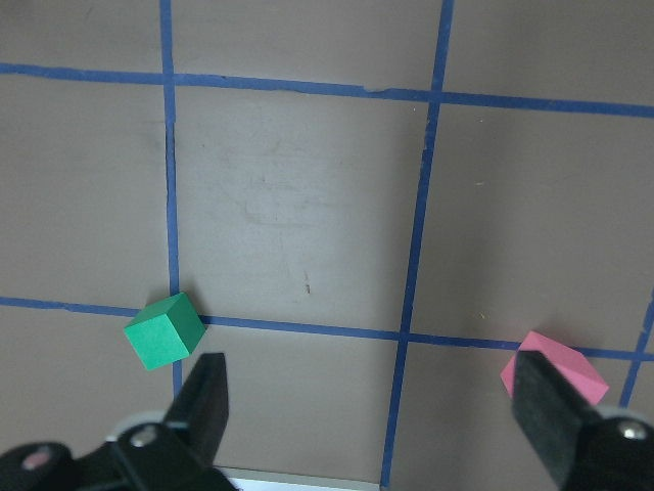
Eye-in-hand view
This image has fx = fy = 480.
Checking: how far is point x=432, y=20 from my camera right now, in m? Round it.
0.41 m.
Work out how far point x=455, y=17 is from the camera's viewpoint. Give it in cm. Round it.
41 cm.
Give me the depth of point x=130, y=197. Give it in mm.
471 mm.
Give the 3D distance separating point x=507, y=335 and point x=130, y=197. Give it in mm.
404 mm.
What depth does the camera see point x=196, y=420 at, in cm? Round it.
11 cm.
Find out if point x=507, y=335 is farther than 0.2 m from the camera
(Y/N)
Y.
